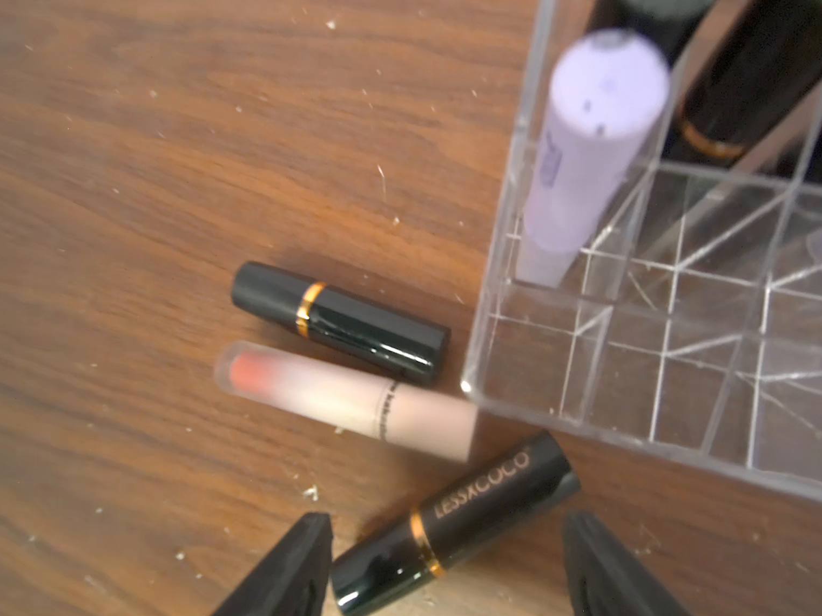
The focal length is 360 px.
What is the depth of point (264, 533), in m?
0.13
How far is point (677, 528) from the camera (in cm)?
12.0
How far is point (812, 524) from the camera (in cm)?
11.6
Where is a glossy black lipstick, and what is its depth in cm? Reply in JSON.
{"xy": [455, 527], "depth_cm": 10.9}
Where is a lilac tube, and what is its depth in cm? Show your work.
Location: (591, 145)
Edge pixels: (539, 138), (624, 178)
Size in pixels = √((624 − 539)² + (178 − 138)²) = 94 px
Real size ≈ 1.8 cm
Depth = focal length × real size ÷ size in pixels = 360 × 1.8 ÷ 94 = 6.9 cm
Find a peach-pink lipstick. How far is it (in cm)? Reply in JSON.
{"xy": [350, 398], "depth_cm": 12.3}
